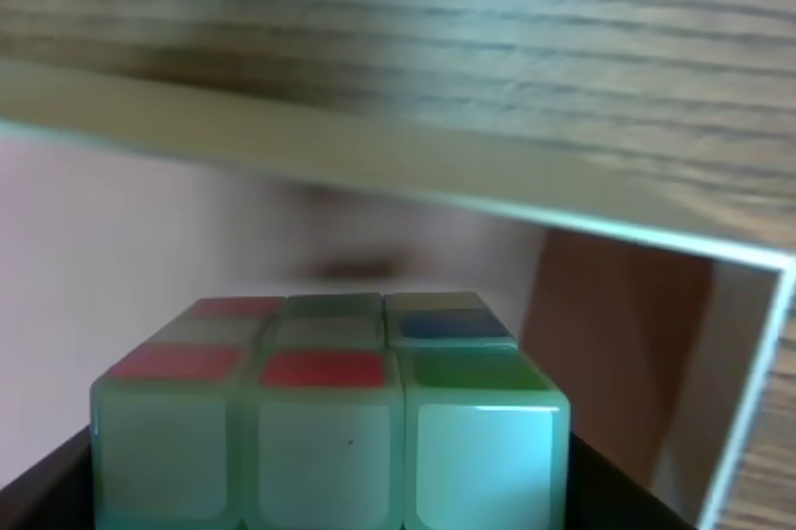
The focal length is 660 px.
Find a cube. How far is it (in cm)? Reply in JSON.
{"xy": [325, 394], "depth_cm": 7.6}
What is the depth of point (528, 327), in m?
0.180
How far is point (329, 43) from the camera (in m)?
0.167
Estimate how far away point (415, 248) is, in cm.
17.9
